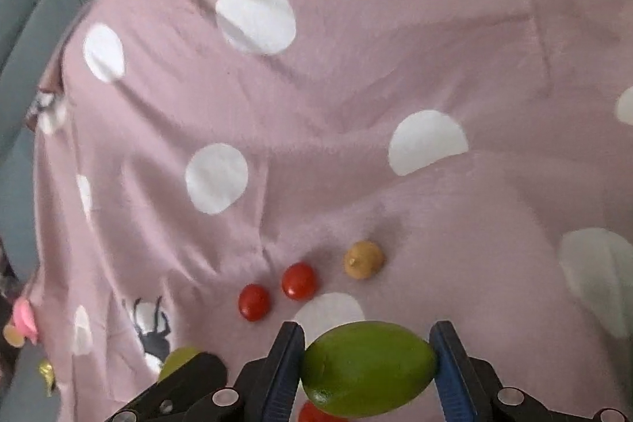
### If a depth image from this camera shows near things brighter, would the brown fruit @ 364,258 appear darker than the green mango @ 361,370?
yes

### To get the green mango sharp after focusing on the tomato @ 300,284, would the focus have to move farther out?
no

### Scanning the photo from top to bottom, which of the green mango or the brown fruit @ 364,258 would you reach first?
the brown fruit

